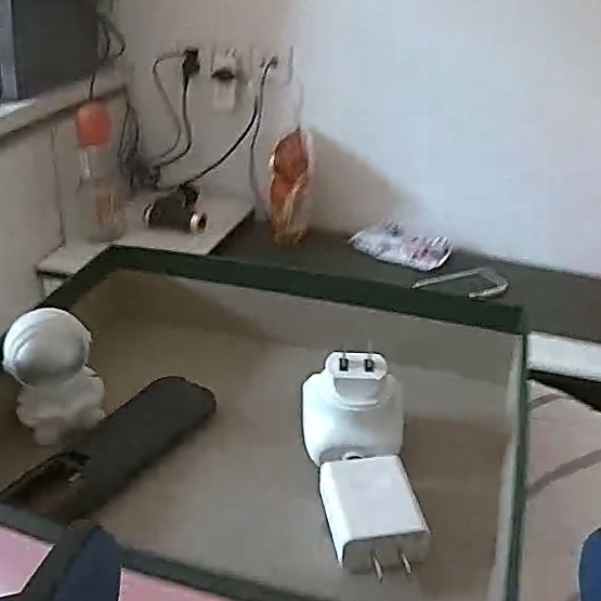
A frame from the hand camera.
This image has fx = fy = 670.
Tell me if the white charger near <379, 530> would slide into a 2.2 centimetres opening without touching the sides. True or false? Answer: False
